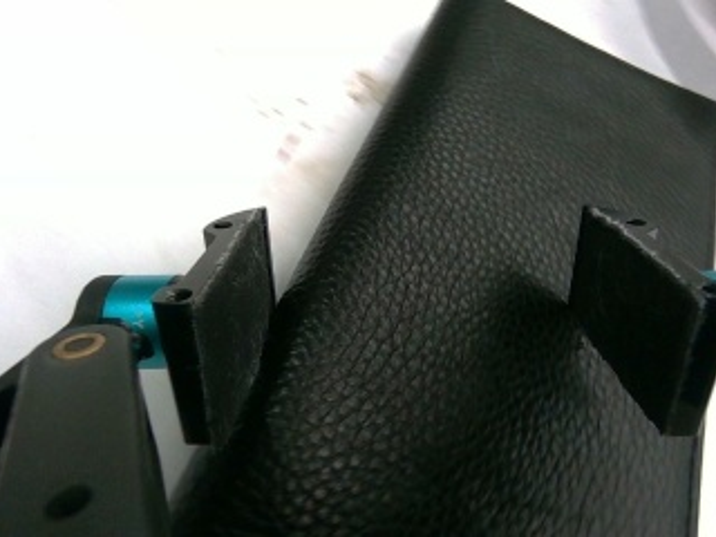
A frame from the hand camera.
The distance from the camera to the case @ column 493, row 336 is 9 centimetres.
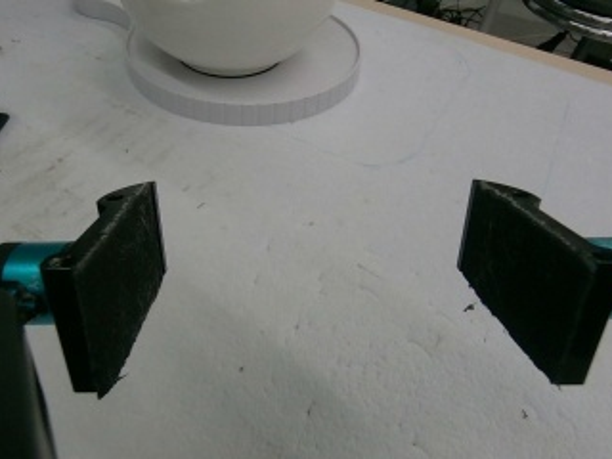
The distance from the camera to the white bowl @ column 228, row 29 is 22 centimetres.
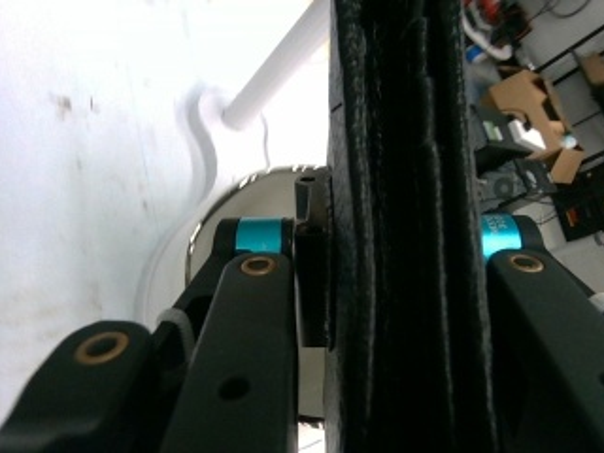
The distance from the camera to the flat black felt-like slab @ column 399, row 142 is 7 centimetres.
